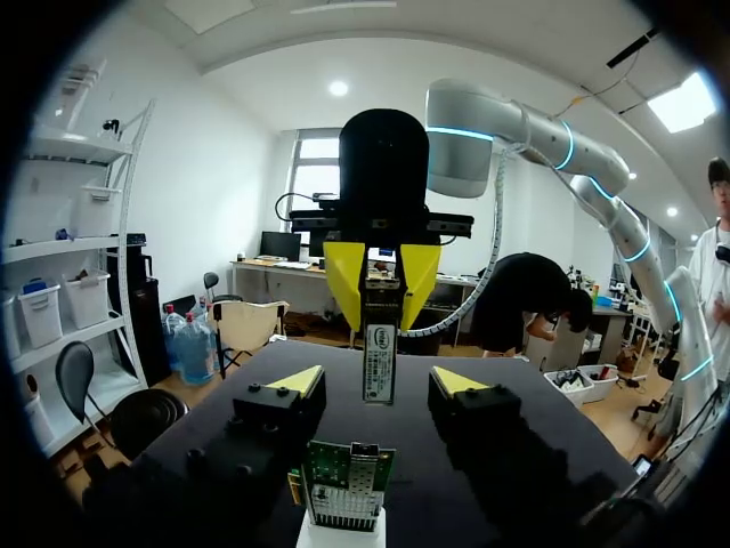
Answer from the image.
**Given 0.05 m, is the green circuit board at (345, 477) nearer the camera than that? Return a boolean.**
false

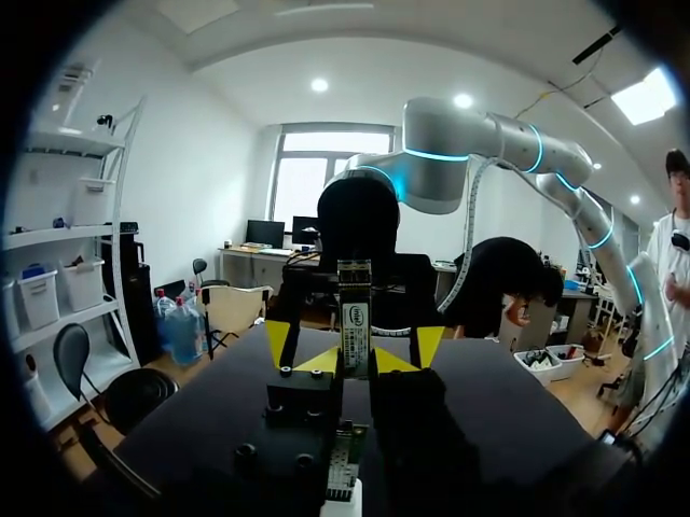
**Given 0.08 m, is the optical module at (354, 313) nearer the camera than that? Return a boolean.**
false

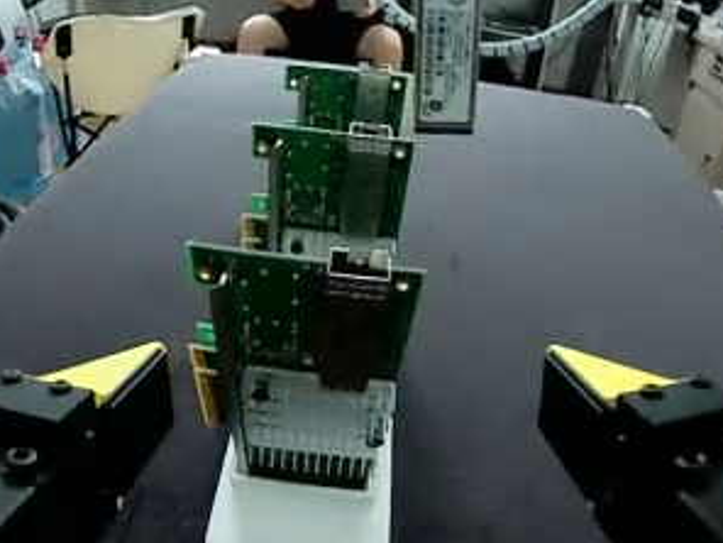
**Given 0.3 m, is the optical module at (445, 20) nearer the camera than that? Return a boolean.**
true

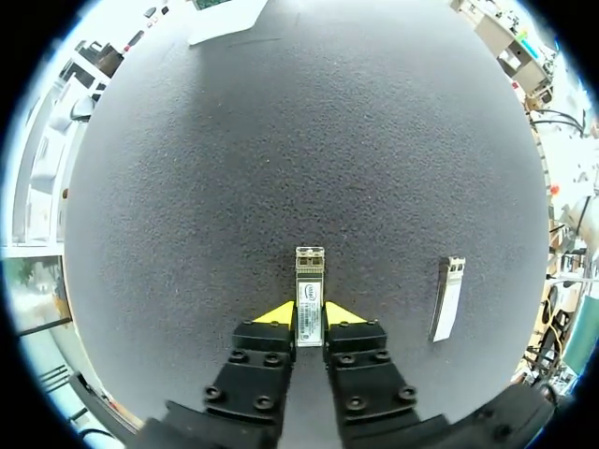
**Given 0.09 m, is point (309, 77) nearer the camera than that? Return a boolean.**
false

